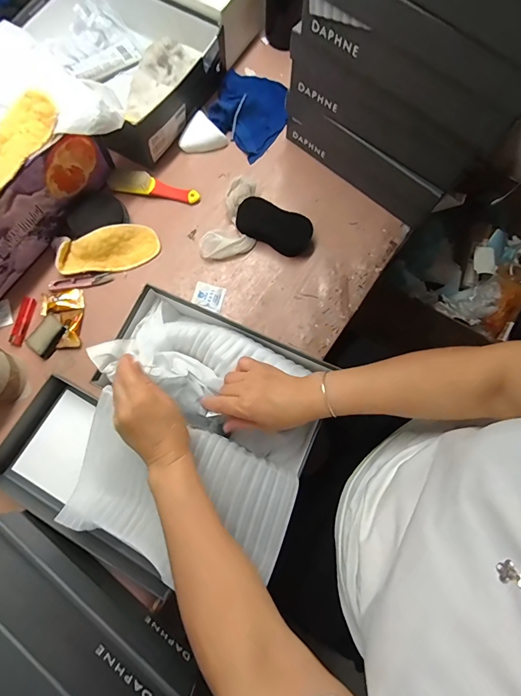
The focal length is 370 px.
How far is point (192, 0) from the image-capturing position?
62.0cm

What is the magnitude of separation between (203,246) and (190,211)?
7.4cm

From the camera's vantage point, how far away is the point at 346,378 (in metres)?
0.425

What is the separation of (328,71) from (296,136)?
156mm

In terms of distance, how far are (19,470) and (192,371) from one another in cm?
30.0

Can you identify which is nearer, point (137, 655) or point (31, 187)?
point (137, 655)

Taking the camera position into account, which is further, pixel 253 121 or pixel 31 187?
pixel 253 121

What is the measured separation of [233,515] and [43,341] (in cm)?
39.9

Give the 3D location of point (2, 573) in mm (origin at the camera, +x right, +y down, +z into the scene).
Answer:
(-268, 234, 386)

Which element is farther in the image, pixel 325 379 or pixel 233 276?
pixel 233 276

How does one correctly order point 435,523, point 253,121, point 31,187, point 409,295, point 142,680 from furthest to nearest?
point 409,295
point 253,121
point 31,187
point 142,680
point 435,523

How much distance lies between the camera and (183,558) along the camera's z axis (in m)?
0.349

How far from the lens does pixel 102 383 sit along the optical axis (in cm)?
49.9

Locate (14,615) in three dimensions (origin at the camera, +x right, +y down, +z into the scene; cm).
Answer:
(-23.0, 25.0, 34.9)

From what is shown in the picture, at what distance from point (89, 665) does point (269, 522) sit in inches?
8.54

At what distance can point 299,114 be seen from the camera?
0.621 m

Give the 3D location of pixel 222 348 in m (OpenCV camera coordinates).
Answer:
(-0.051, 0.000, 0.506)

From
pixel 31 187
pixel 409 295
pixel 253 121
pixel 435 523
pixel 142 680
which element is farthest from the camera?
pixel 409 295

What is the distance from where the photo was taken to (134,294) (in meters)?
0.618

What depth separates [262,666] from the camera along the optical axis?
0.292 metres

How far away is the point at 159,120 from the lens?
70.7 cm

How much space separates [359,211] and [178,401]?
44.3 centimetres

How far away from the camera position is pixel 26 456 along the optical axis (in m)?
0.548
